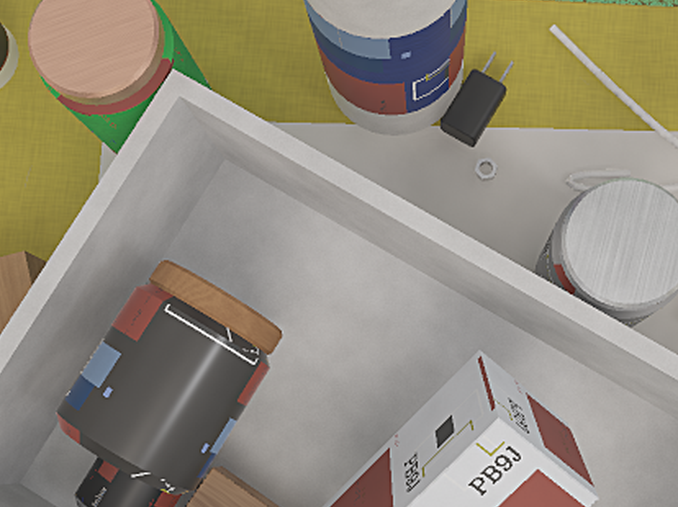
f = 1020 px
Prompt: Measure how far the spot at pixel (279, 144) and the jar at pixel (169, 380) are from each other. Round it. Spell it out.
Response: thirteen centimetres

Prompt: is the spot at pixel (153, 401) closer than 30 centimetres to the camera
Response: nope

Prompt: Can you tell how far the jar at pixel (169, 380) is from the camera? Round it. Spell it out.
Response: fifty centimetres

Prompt: Checking: how far is the spot at pixel (531, 327) from my camera right now? Round it. Spell it out.
Response: sixty centimetres

Prompt: Q: distance between the spot at pixel (107, 390) and the spot at pixel (531, 327)? Round it. Spell it out.
Response: twenty-five centimetres

Prompt: Okay, the spot at pixel (536, 288) versus the spot at pixel (87, 327): which one's closer to the camera?
Response: the spot at pixel (536, 288)

Prompt: Work out how far the spot at pixel (279, 144) is from the camera's viewpoint. Round it. Spell it out.
Response: fifty-four centimetres

